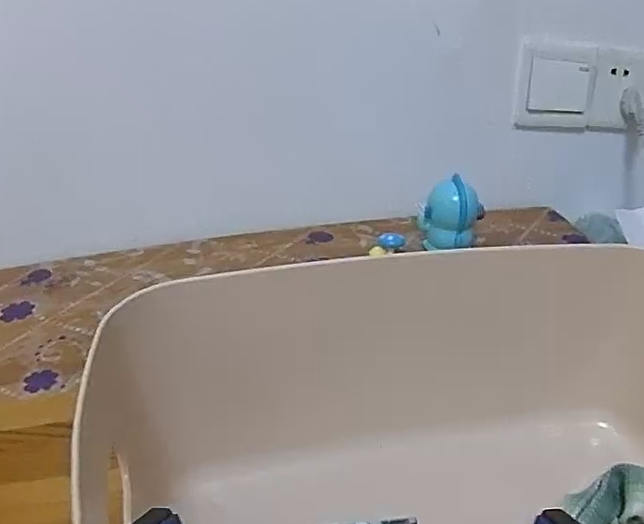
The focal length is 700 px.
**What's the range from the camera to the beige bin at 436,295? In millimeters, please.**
339mm.

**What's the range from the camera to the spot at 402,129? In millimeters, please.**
633mm.

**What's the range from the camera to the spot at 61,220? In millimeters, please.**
578mm.

